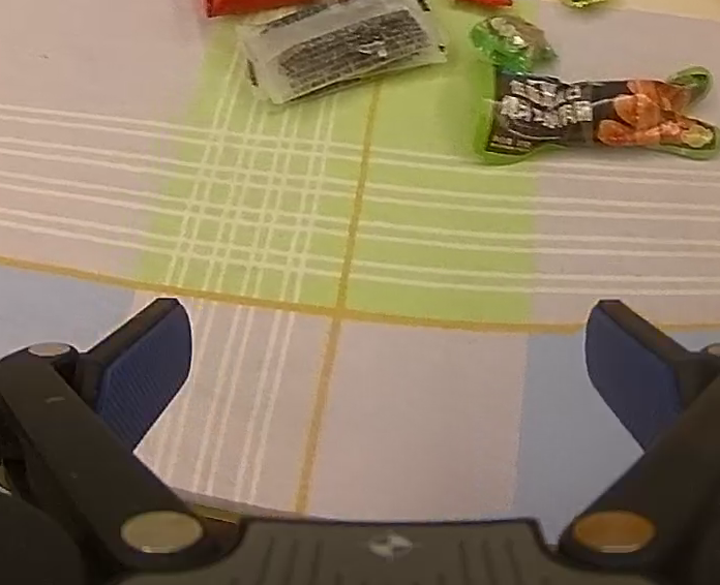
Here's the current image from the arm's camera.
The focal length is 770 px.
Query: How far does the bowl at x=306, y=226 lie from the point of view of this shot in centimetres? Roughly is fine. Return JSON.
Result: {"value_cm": null}
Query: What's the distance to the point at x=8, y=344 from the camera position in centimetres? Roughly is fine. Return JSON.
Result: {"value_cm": 28}
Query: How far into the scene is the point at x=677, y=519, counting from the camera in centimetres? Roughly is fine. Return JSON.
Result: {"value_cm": 7}
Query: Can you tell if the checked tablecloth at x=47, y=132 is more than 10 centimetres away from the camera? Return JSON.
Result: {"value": true}
